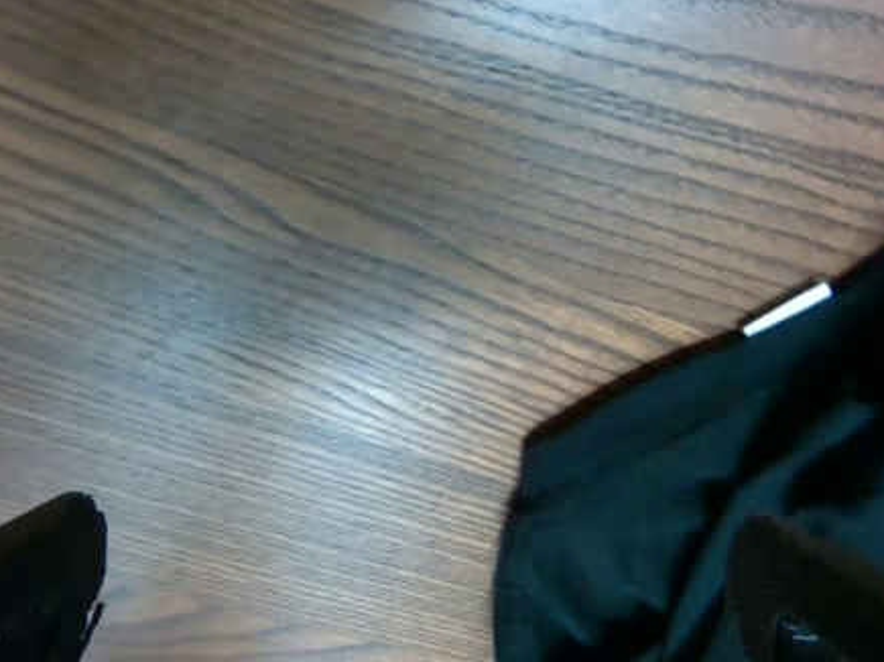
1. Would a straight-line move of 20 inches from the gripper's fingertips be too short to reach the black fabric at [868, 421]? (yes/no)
no
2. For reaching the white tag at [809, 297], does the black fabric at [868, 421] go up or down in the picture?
up
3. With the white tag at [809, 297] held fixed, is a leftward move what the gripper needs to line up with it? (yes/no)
no
